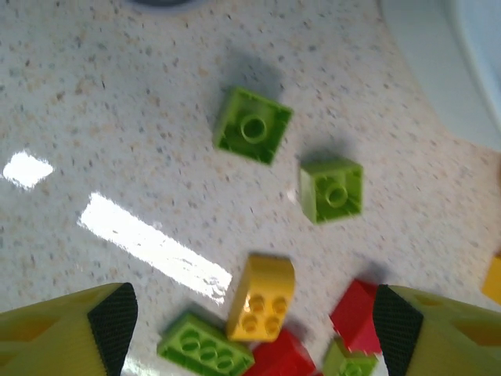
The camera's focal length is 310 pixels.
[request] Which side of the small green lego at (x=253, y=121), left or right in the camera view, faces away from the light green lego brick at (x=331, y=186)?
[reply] left
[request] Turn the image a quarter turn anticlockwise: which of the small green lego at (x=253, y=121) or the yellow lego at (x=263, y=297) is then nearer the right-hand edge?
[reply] the yellow lego
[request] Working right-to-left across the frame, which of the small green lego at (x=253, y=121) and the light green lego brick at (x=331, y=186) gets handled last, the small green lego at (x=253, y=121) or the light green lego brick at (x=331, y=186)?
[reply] the small green lego
